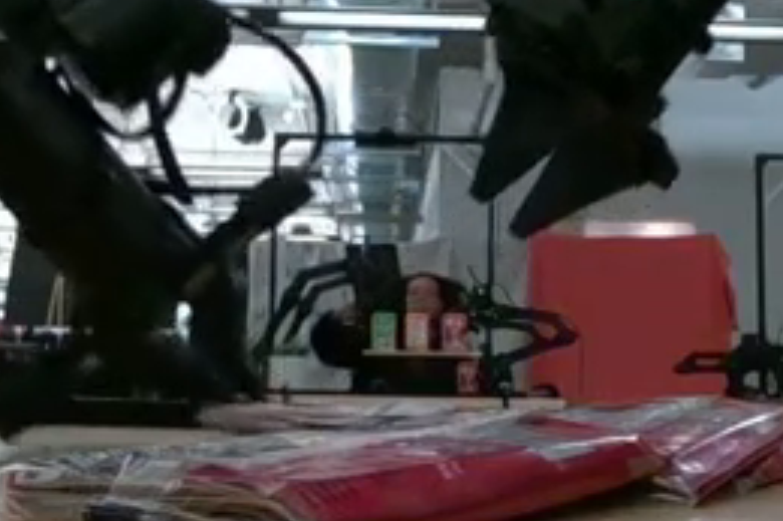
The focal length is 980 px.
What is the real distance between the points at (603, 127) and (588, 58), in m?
0.104
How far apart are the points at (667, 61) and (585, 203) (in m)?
0.088
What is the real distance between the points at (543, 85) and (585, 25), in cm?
5.1
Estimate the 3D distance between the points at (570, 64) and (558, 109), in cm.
2.6
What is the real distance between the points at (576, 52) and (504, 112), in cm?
6.2
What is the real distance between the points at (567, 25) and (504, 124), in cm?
7.3
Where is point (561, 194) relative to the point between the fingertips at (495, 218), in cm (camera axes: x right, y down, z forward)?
3.9, -1.5, 1.9
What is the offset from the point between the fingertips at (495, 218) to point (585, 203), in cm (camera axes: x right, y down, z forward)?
5.2, -1.0, 1.6
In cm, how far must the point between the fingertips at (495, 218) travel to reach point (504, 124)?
5.6
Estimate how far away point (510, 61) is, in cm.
48.9
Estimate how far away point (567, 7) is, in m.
0.437
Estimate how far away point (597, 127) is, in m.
0.560
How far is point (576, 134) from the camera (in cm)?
56.4
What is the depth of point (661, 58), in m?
0.503
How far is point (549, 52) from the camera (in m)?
0.470
